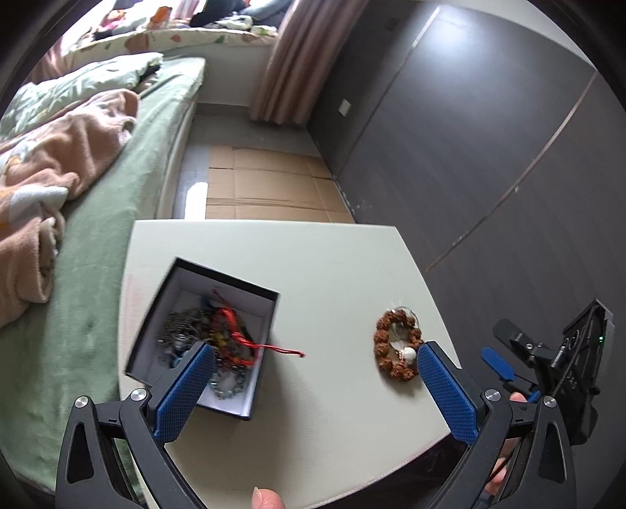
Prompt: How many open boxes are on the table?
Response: There is one open box on the table.

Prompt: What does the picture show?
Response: A gripper is held over a white table with an open box of jewelry and a brown beaded bracelet, beside a bed in a room with a dark wall.

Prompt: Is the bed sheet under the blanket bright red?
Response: No, the bed sheet is green.

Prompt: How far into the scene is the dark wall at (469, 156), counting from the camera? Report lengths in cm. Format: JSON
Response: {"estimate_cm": 56.7}

